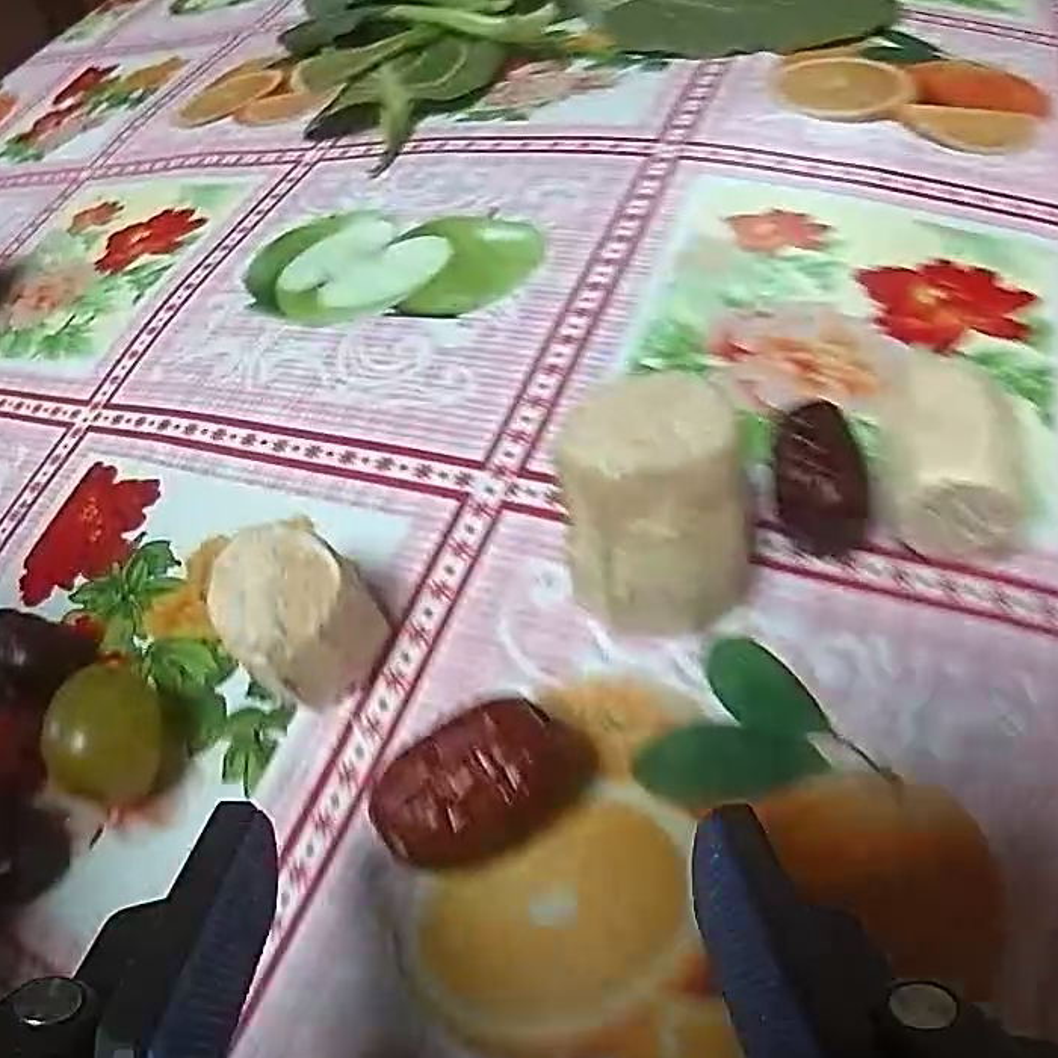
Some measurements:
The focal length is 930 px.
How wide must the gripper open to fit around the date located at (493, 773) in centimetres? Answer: 2.1
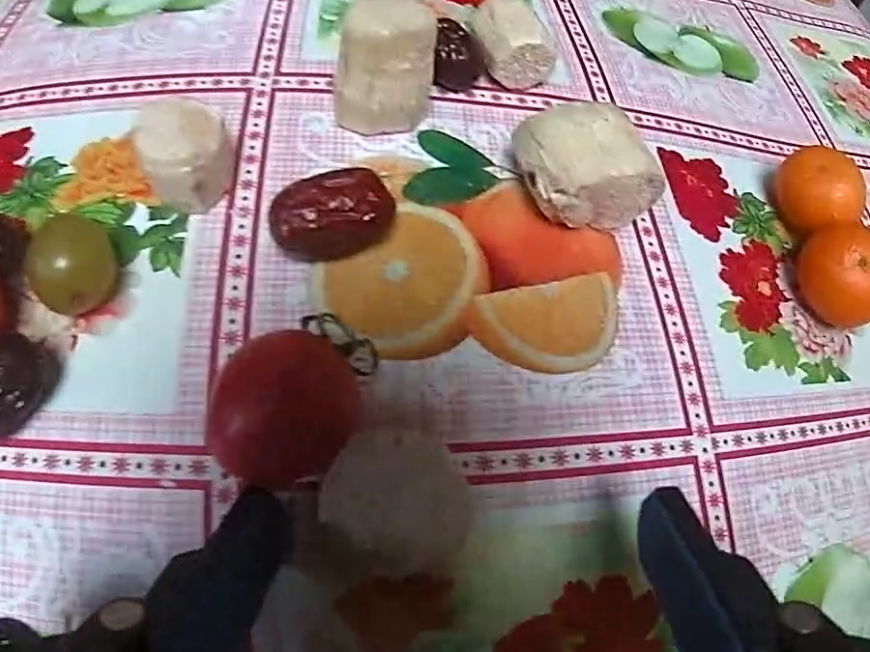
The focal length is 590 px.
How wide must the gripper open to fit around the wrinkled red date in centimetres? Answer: 2.1
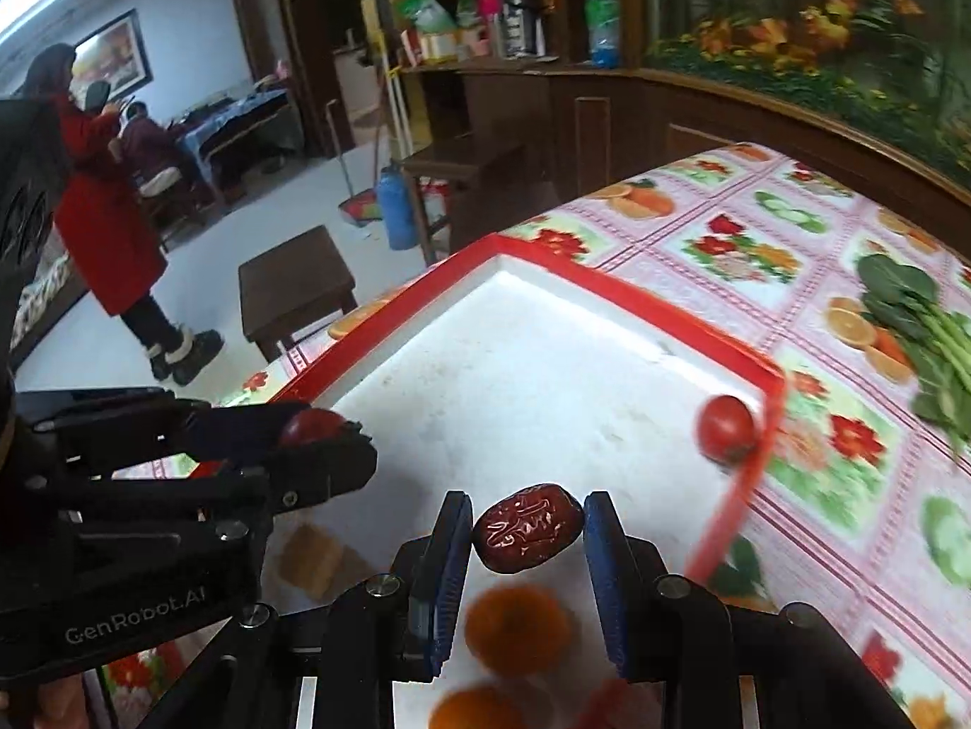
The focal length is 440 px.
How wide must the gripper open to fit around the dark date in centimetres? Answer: 2.0
